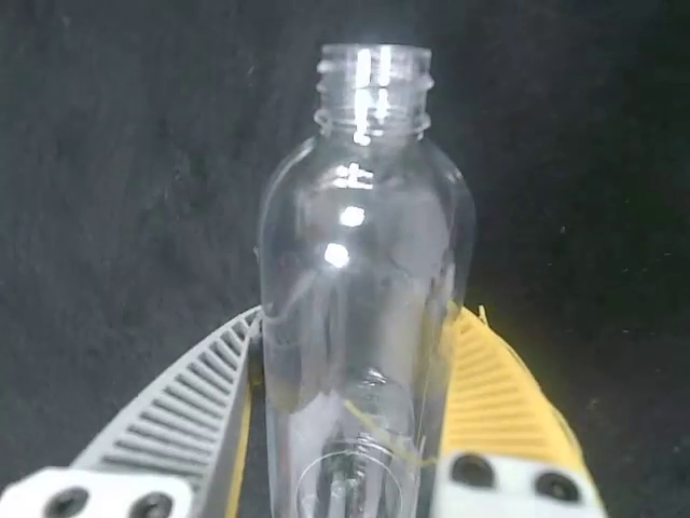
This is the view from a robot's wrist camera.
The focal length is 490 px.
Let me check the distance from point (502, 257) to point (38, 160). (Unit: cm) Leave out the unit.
13.1
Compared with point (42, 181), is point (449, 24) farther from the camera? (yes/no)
No
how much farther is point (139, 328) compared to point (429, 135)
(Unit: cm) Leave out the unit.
2.6
